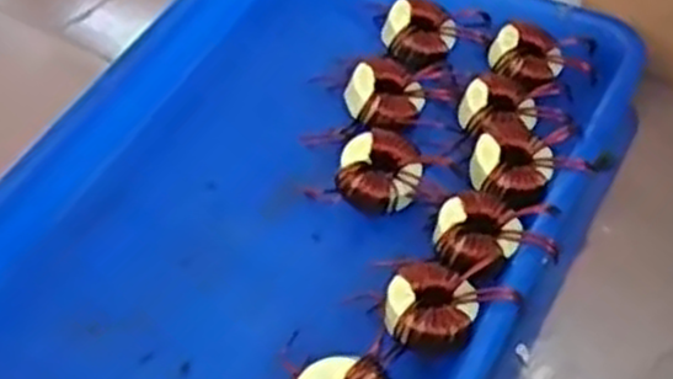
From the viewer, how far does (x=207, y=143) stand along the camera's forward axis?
0.534 metres

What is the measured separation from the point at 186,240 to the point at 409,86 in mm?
142

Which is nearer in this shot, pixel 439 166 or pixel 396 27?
pixel 439 166

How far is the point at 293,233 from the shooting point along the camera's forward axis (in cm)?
48.8

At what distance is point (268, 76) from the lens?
1.832ft

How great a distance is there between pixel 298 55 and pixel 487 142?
5.67 inches

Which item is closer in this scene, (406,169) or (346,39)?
(406,169)

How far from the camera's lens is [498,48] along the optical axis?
527 mm

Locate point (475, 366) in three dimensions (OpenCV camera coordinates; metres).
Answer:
(0.056, 0.072, 0.384)

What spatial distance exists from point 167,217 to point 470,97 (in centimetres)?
16.7

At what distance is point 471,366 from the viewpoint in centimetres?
38.4

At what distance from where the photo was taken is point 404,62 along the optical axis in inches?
21.24

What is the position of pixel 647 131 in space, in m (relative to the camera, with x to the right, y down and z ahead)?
(0.179, -0.035, 0.535)

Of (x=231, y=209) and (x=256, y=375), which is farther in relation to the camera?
(x=231, y=209)

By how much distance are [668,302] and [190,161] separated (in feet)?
0.852

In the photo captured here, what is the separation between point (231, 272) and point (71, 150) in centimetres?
10.5

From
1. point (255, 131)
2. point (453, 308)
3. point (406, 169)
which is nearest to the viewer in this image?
point (453, 308)

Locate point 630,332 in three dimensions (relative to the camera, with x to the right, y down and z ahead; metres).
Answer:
(0.135, 0.066, 0.423)

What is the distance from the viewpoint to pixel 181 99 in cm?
56.2

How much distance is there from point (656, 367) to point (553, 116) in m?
0.152

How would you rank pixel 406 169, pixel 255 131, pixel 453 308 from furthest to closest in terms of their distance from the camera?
pixel 255 131, pixel 406 169, pixel 453 308

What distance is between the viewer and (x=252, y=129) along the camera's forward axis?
536 millimetres

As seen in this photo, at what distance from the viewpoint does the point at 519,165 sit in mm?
462
